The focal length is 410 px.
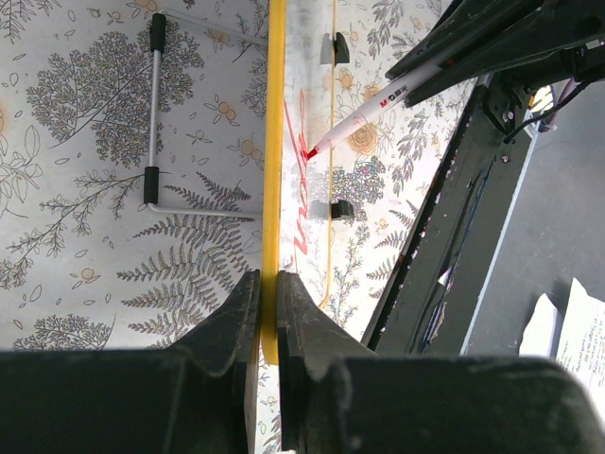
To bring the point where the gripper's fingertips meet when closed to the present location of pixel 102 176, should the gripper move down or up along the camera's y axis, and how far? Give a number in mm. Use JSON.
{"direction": "up", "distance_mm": 55}

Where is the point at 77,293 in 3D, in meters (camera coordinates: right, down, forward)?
(-0.150, 0.044, 0.261)

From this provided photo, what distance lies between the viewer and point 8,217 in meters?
0.242

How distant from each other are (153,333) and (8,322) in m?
0.090

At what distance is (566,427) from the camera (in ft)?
0.105

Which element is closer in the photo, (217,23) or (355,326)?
(217,23)

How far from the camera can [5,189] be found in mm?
241

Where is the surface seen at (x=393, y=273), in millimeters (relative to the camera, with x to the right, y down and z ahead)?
(93, 48, 424)

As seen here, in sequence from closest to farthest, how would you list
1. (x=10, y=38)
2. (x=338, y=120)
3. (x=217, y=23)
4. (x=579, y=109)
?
(x=10, y=38)
(x=217, y=23)
(x=338, y=120)
(x=579, y=109)

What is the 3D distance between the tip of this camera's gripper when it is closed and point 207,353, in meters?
0.078

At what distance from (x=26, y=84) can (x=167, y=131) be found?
3.66 inches

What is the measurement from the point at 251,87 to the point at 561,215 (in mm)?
513

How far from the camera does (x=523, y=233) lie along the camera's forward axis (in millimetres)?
555

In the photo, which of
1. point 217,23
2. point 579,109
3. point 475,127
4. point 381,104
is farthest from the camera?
point 579,109

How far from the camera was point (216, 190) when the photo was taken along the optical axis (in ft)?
1.046

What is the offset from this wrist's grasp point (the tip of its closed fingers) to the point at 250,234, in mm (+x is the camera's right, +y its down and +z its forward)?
(-32, -14, 186)

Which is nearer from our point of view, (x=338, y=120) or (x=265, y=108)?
(x=265, y=108)

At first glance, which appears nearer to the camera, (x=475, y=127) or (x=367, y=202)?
(x=367, y=202)

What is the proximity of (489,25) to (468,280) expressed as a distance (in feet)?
1.205

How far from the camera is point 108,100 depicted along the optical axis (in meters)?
0.277

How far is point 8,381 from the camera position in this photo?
0.031 meters

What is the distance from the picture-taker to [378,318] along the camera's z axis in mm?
410

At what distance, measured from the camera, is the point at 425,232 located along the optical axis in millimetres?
452

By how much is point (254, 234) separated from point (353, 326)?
0.137m

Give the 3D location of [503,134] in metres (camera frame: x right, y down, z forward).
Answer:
(0.260, -0.120, 0.541)

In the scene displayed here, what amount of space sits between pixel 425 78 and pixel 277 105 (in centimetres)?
9.1

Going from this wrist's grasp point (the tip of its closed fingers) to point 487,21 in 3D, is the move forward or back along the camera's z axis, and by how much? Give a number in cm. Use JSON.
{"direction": "forward", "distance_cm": 2.2}
